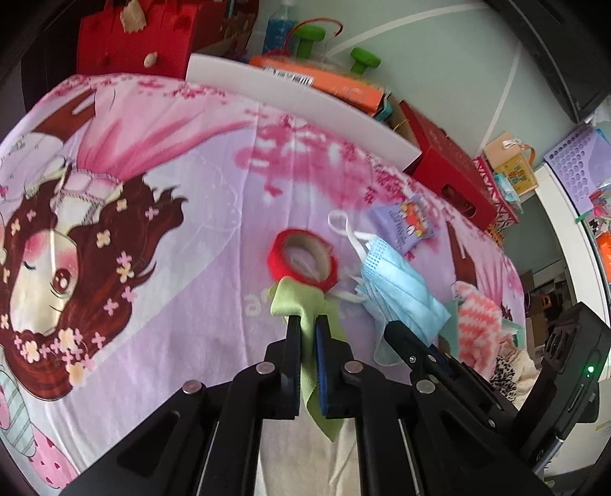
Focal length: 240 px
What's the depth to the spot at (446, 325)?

0.225 metres

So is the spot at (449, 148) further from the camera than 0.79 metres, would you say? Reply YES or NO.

NO

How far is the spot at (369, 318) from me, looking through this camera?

0.199 metres

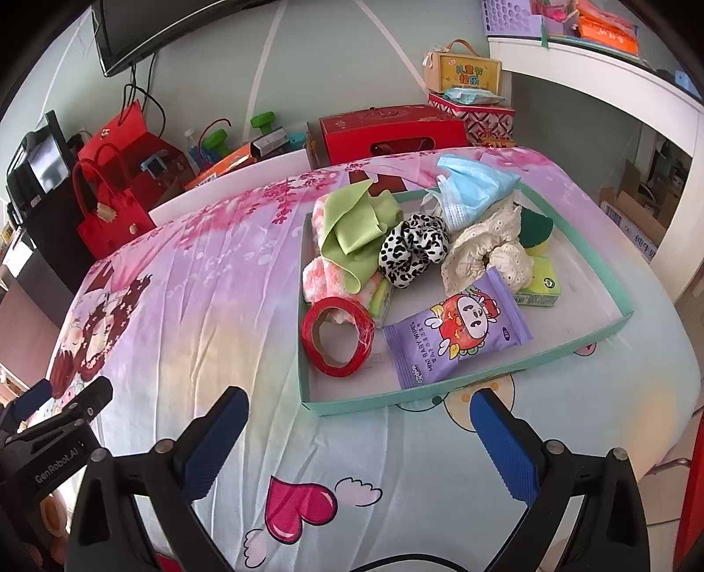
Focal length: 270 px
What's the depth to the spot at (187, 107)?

0.522 metres

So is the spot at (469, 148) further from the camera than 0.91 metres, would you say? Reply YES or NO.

NO

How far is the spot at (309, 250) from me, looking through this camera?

0.281 metres

